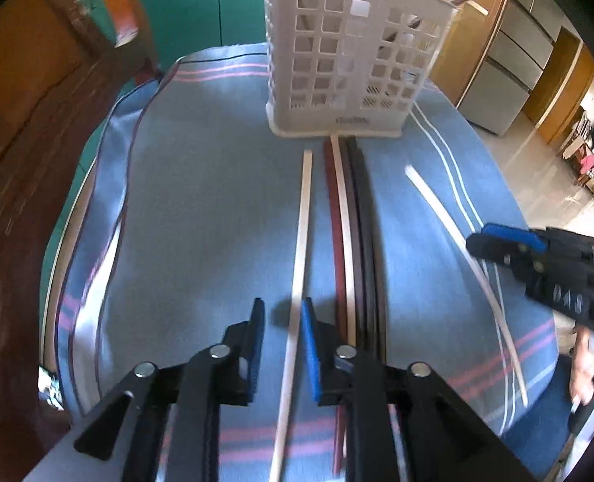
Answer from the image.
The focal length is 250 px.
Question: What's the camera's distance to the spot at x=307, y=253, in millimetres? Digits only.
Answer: 152

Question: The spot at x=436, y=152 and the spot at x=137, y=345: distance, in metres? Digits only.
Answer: 0.291

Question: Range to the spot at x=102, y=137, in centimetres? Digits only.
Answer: 16.5

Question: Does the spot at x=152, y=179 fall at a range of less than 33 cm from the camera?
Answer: yep

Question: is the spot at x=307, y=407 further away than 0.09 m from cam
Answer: yep

